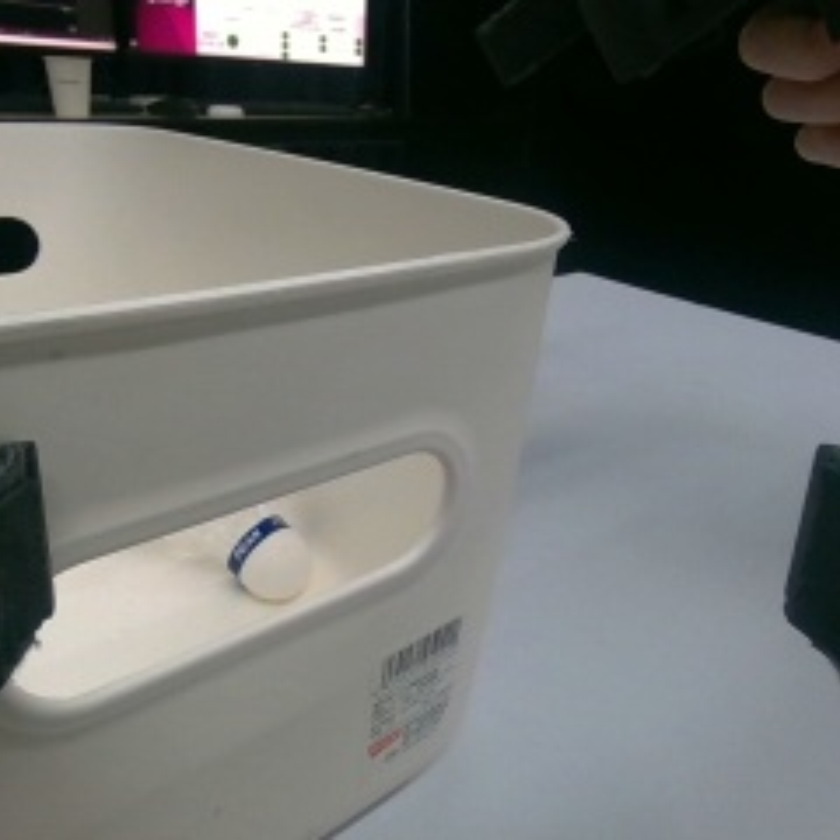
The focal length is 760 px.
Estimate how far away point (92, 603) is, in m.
0.27
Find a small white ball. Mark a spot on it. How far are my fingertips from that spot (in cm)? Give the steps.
Where the fingertips would meet: pixel (415, 470), depth ≈ 11.4 cm
Small white ball: pixel (274, 561), depth ≈ 27.1 cm
Forward = object depth - fingertip depth = 27.1 - 11.4 = 15.7 cm
Right of the fingertips ≈ -3.7 cm
Down from the fingertips ≈ 4.3 cm
Total distance = √(forward² + right² + down²) = √(15.7² + (-3.7)² + 4.3²) = 16.7 cm
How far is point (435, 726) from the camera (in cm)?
20.2
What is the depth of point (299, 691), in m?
0.16
